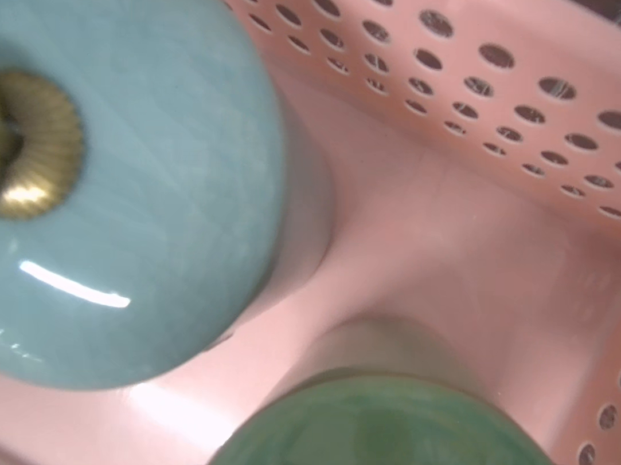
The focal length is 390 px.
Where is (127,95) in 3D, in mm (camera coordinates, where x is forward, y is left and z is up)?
(71, 29, 20)

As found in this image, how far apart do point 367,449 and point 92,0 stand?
84 mm

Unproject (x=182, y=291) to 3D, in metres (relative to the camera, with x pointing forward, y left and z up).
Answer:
(0.073, 0.022, -0.010)

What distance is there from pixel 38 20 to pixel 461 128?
0.109m

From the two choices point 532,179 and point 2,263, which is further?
point 532,179

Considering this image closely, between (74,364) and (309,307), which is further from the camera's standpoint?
(309,307)

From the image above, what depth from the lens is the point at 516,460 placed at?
0.060 m

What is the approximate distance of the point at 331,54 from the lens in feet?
0.426

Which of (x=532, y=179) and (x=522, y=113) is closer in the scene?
(x=522, y=113)

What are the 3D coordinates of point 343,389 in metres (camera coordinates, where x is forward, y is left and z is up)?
(0.068, -0.006, -0.026)

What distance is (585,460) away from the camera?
4.53 inches

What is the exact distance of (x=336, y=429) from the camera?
65mm

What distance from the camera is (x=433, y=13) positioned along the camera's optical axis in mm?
88

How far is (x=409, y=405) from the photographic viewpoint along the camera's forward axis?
0.064m

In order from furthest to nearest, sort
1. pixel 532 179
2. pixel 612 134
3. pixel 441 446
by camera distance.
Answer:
1. pixel 532 179
2. pixel 612 134
3. pixel 441 446

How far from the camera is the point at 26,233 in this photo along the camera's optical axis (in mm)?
72

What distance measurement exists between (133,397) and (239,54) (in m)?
0.149

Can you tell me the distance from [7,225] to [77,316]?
0.055 feet

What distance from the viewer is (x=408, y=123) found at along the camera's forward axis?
145 millimetres

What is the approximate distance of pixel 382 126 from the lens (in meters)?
0.152

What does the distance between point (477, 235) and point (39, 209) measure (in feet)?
0.429

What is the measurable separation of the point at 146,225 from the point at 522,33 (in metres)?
0.076

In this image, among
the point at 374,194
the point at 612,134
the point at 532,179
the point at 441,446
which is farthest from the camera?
the point at 374,194
